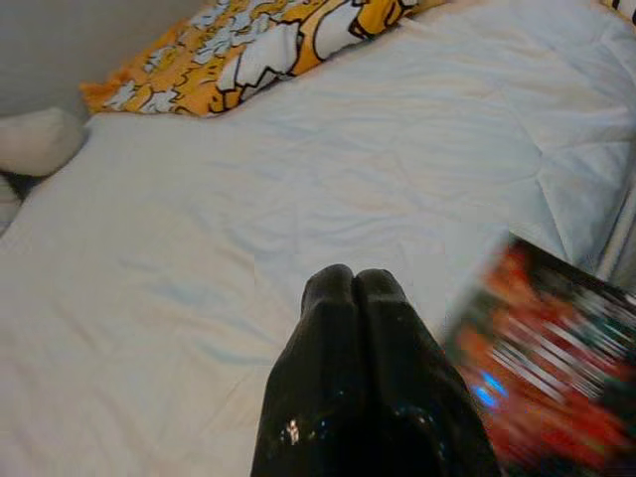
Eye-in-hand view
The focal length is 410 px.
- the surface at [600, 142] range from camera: 334 millimeters.
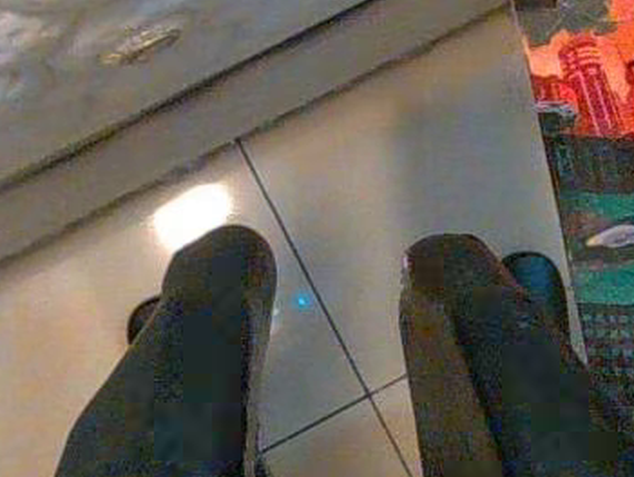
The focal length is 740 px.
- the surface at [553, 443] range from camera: 65 millimeters.
